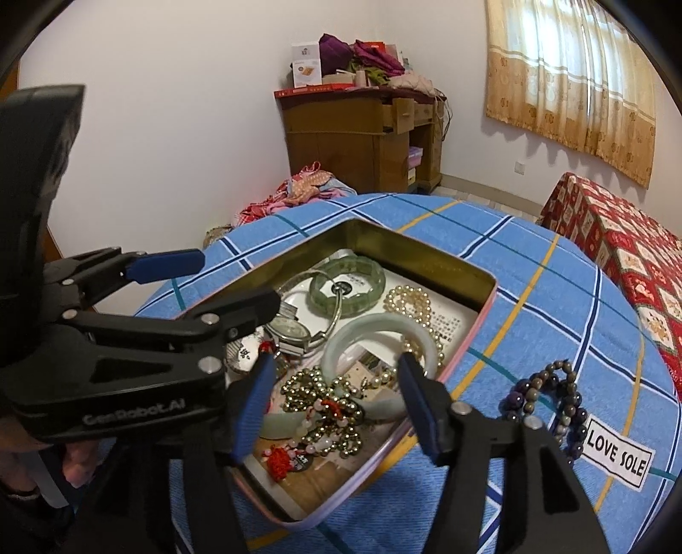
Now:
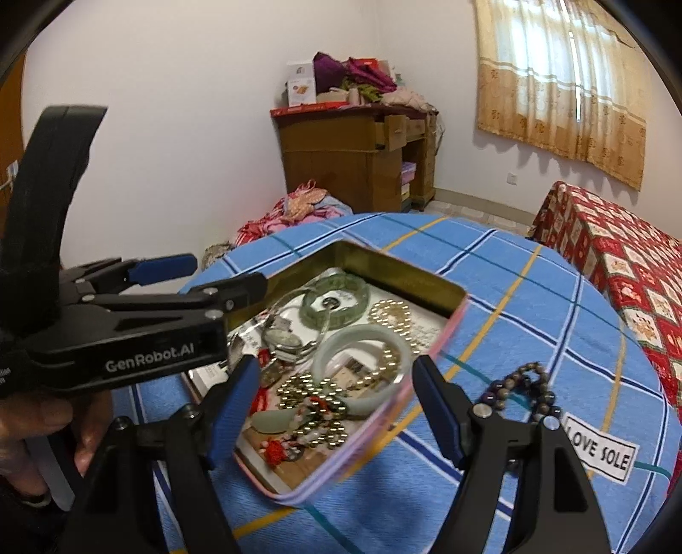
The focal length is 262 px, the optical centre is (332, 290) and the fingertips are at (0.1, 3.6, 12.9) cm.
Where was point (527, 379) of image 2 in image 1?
[555, 378]
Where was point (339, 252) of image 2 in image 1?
[350, 232]
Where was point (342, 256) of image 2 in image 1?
[353, 236]
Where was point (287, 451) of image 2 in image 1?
[293, 460]
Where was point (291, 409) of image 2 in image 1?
[299, 412]
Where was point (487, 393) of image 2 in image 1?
[515, 393]
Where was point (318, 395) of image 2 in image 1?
[330, 397]
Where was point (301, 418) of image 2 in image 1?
[310, 423]
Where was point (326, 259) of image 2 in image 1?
[336, 239]
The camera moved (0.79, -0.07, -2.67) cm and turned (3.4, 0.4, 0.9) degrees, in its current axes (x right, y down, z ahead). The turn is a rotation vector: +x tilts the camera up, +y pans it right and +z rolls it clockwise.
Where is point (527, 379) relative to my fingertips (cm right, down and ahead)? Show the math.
Match in image 1: (555, 378)
Lens distortion: too large to triangulate
Depth by eye ~ 14.9 cm
Right of the camera ~ 14.7 cm
Down from the camera ~ 6.7 cm
Offset = (right, down, depth) - fingertips = (14.7, 6.7, 14.9) - (0.1, 3.6, 12.9) = (14.6, 3.1, 2.0) cm
Between the fingers? no
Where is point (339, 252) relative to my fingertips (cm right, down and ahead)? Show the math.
Match in image 1: (350, 232)
Lens distortion: small
Corrected for the turn = (350, 232) rotated by (-3.4, -0.4, -0.9) degrees = (347, 248)
Parallax in x = 347 - 339 = 8 px, too small to triangulate
Depth by eye ~ 27.7 cm
Right of the camera = (x - centre x) * depth / focal length = (339 - 332) * 27.7 / 262 = 0.7 cm
Down from the camera = (y - centre y) * depth / focal length = (252 - 290) * 27.7 / 262 = -4.0 cm
Offset = (right, down, depth) - fingertips = (0.7, -4.0, 27.7) - (0.1, 3.6, 12.9) = (0.6, -7.6, 14.8) cm
Between the fingers? no
